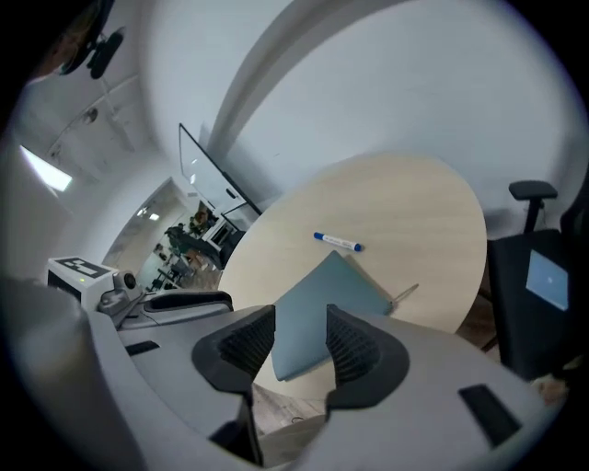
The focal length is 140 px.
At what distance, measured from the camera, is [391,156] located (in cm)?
46.5

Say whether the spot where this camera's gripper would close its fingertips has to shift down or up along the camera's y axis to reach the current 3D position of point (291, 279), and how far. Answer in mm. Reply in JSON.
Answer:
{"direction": "down", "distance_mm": 58}

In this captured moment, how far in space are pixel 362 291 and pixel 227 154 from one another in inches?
69.14

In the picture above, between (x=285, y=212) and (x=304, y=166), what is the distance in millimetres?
505

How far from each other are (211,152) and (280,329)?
188.2 centimetres

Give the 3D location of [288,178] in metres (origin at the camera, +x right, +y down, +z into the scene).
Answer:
(-0.072, -0.522, 1.182)

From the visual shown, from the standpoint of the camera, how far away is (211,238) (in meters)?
2.469

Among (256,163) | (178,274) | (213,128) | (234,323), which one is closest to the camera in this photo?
(234,323)

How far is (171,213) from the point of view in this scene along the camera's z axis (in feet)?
12.229

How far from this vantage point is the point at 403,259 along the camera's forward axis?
20.8 cm

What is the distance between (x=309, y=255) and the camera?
0.370 m

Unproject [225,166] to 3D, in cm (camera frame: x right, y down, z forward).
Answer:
(-93.5, -91.1, 159.2)

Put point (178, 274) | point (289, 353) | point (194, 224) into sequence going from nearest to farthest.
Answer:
1. point (289, 353)
2. point (194, 224)
3. point (178, 274)

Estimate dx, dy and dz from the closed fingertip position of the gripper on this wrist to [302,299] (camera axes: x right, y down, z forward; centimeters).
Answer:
(1.9, 7.8, 16.8)

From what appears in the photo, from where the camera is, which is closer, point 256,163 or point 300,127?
point 300,127

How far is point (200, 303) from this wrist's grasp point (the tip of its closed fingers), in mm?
111

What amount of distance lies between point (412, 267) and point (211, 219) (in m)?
3.609

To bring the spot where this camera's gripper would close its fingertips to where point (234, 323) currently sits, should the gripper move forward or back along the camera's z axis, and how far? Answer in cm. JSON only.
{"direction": "back", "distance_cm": 3.5}

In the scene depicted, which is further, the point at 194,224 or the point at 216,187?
the point at 194,224

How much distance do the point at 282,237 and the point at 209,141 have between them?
132.7 centimetres

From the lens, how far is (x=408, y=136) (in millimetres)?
464

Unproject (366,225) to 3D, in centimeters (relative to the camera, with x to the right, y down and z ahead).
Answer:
(17.0, -2.6, 31.6)

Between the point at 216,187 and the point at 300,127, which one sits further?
the point at 216,187

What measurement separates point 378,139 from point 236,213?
288.6 cm

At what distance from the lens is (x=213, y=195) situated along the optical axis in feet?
5.399

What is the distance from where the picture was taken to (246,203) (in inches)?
49.48

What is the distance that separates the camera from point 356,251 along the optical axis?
0.285 m
